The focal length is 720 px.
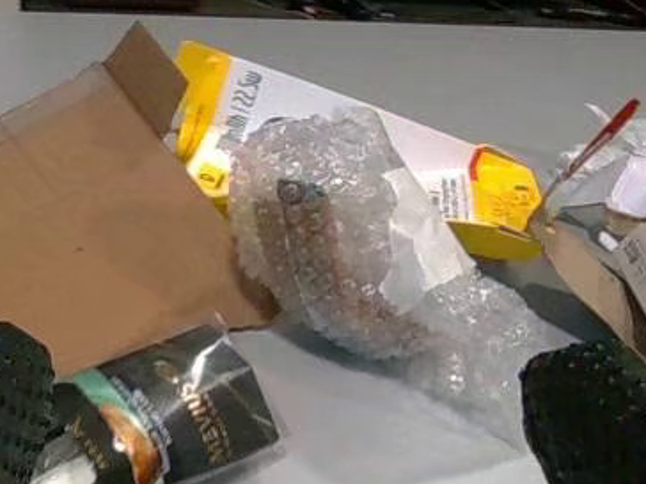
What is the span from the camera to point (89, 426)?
0.178 metres

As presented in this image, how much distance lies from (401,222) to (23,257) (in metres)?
0.141

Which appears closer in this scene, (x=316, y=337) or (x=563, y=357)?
(x=563, y=357)

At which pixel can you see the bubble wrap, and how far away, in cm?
(352, 249), 23.7 cm

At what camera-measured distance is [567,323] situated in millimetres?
322

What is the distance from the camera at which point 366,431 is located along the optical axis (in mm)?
240

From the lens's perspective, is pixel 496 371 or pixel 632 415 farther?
pixel 496 371

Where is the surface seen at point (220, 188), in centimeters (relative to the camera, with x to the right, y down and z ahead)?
(-4.6, -2.4, 32.3)

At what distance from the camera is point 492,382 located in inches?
9.90

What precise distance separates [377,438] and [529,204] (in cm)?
17.0

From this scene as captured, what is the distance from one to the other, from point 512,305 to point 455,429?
0.153 feet

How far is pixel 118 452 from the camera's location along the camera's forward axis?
6.95 inches

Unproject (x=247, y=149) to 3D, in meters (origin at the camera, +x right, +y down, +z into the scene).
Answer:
(-0.027, -0.032, 0.255)

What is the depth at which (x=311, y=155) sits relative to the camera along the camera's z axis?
248 millimetres

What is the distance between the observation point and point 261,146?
0.254m

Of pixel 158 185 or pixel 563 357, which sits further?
pixel 158 185

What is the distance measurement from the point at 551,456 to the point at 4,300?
210mm

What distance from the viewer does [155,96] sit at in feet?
1.009
